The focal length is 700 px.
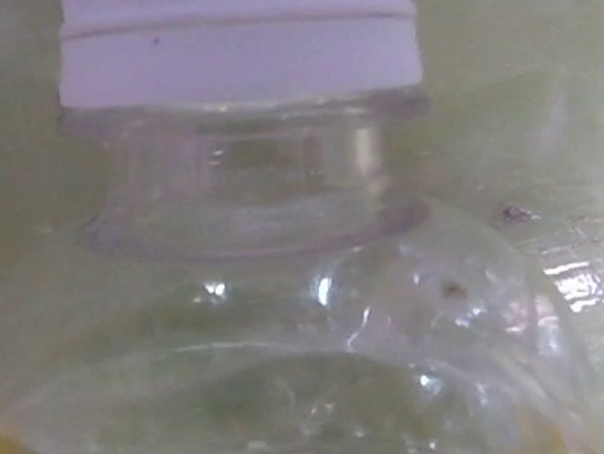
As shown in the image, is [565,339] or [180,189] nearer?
[180,189]

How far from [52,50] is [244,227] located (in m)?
0.036

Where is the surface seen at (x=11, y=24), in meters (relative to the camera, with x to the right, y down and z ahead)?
(-0.037, -0.026, 0.085)

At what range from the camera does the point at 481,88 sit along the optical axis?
9.7cm

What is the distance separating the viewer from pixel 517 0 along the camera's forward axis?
0.313 feet

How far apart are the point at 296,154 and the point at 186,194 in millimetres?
13

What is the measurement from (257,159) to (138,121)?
14 mm

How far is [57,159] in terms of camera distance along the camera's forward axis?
9.0cm

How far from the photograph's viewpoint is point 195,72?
0.220 ft

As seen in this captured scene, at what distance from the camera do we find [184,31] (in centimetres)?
6.6

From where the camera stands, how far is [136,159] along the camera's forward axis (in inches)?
3.19

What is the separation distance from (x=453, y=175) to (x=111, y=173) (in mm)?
47

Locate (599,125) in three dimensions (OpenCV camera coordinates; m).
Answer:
(0.042, -0.015, 0.101)

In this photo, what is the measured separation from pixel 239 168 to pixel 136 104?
1.3 cm

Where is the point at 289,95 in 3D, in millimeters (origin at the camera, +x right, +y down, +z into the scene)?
(-1, -13, 69)

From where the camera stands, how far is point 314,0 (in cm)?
6.8

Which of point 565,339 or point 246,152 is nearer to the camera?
point 246,152

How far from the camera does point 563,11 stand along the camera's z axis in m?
0.097

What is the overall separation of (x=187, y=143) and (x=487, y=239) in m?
0.048

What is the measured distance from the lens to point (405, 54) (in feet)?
0.252
